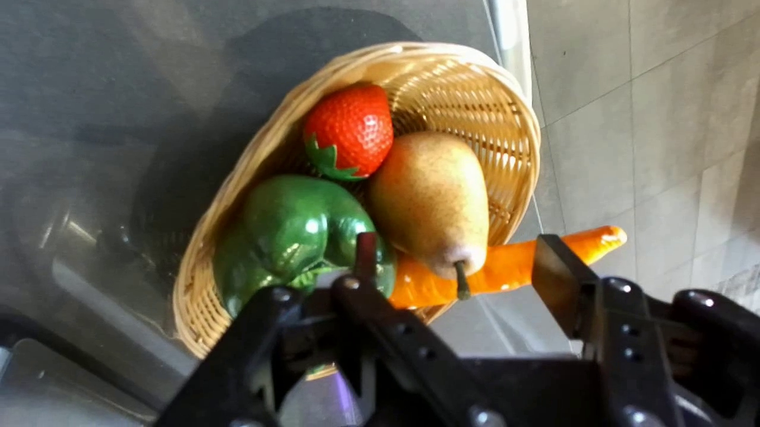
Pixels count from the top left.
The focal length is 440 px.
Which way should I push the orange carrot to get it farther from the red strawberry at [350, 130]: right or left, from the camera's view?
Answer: right
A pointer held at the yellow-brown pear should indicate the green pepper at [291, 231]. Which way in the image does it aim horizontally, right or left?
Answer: left
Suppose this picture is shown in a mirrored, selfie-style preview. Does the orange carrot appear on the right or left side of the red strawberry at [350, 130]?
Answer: left
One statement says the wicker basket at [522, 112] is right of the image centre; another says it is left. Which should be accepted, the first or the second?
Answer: the first
